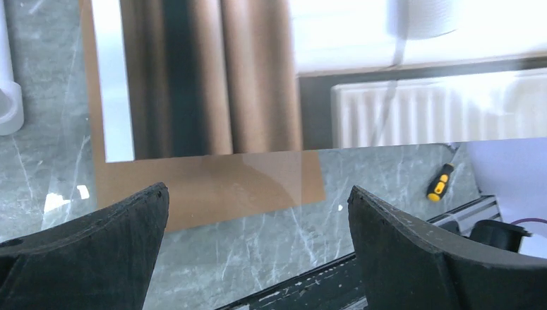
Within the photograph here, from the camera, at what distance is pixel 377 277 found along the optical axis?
0.354 feet

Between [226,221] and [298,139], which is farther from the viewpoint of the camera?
[226,221]

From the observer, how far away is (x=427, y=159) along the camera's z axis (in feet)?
2.06

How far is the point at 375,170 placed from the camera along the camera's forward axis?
0.54 metres

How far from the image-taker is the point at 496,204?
72.7 cm

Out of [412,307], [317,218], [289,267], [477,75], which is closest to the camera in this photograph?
[412,307]

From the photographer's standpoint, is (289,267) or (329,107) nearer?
(329,107)

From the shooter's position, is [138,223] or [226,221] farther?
[226,221]

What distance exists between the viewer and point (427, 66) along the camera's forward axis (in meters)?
0.18

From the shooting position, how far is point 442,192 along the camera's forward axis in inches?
23.28

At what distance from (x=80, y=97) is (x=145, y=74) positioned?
0.20m

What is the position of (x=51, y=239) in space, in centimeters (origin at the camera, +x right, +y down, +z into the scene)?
(-5.8, 2.2, 7.8)

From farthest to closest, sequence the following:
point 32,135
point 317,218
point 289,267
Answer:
point 317,218
point 289,267
point 32,135

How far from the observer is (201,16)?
0.18 meters

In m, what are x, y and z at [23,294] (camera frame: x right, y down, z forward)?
(-0.051, 0.029, 0.062)

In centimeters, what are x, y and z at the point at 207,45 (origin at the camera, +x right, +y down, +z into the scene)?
(-4.1, -6.7, 18.6)

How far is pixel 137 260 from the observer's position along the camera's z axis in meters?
0.11

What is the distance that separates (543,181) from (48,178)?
0.87 meters

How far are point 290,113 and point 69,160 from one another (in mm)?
258

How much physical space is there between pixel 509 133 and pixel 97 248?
0.708ft

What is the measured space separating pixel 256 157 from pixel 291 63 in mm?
247

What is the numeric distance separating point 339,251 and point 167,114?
37.2 centimetres

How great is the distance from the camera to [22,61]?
30.8 cm
